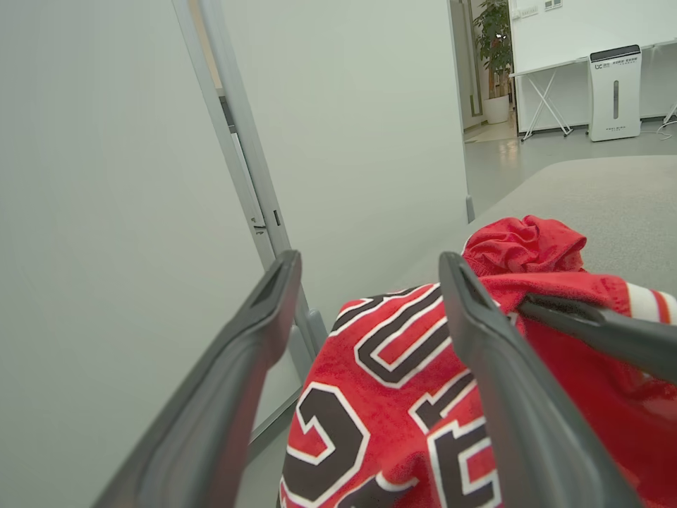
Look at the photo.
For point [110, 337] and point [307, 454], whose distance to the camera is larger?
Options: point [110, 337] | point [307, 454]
point [110, 337]
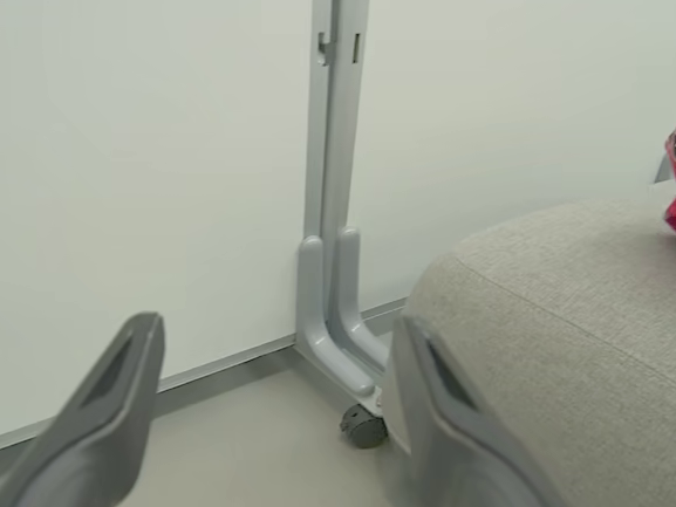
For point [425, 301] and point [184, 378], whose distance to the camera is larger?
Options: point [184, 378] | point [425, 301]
point [184, 378]
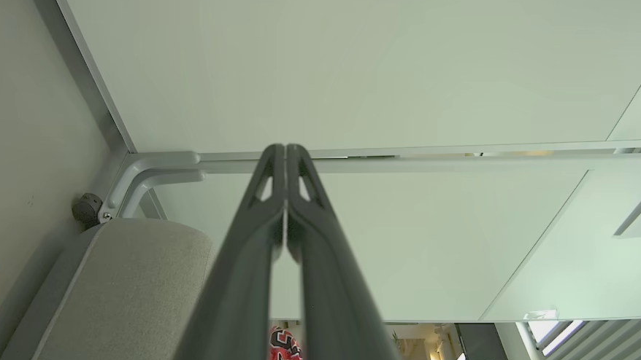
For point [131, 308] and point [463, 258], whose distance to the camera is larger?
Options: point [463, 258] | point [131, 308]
point [463, 258]
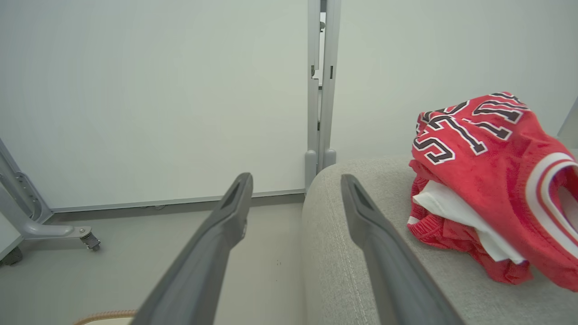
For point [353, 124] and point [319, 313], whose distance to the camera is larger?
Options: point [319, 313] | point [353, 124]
point [353, 124]
